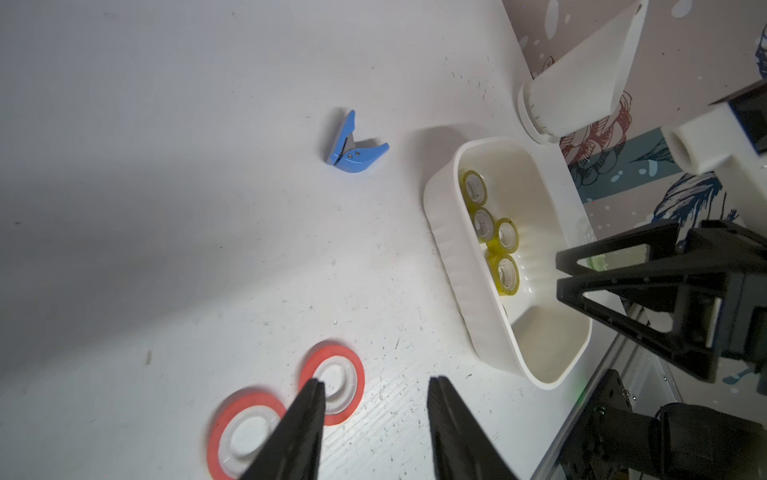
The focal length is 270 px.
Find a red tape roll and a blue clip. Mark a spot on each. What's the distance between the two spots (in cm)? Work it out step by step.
Red tape roll: pixel (331, 351), depth ≈ 22.2 cm
Blue clip: pixel (352, 159), depth ≈ 25.4 cm
Gap in the image plane ≈ 15.7 cm
Depth gap = 25.4 - 22.2 = 3.2 cm
Total distance = √(gap in the image plane² + depth gap²) = √(15.7² + 3.2²) = 16.0 cm
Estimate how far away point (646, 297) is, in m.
0.165
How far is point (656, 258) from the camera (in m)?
0.193
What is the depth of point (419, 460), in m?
0.245
